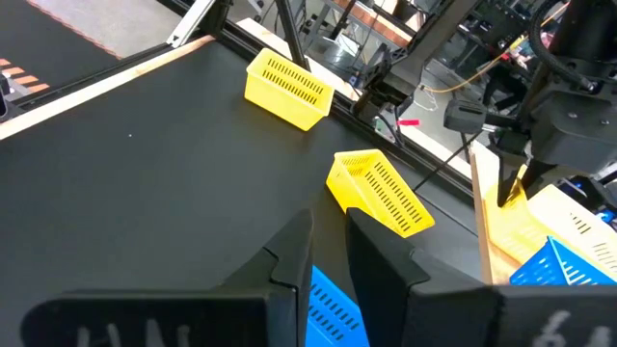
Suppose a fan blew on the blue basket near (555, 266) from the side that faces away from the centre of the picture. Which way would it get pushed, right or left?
Left.
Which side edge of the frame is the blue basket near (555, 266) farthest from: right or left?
Left.
